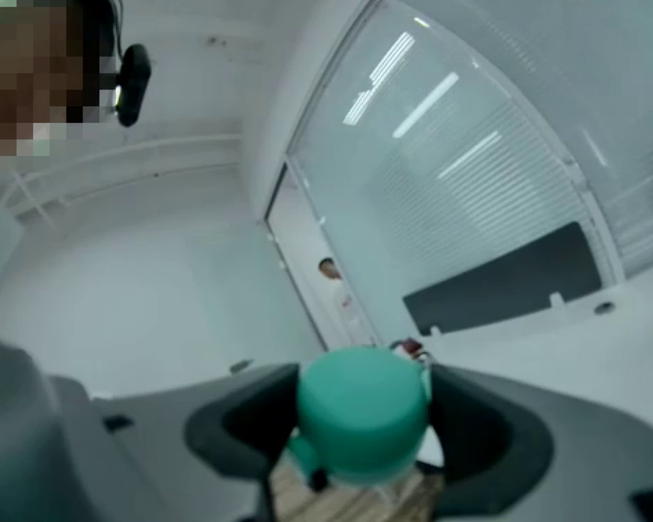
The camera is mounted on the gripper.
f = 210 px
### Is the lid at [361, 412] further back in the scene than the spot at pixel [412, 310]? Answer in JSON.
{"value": false}

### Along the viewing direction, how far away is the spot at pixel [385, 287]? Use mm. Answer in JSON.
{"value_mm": 1122}

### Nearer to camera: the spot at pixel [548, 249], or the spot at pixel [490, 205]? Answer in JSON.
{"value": "spot at pixel [548, 249]"}

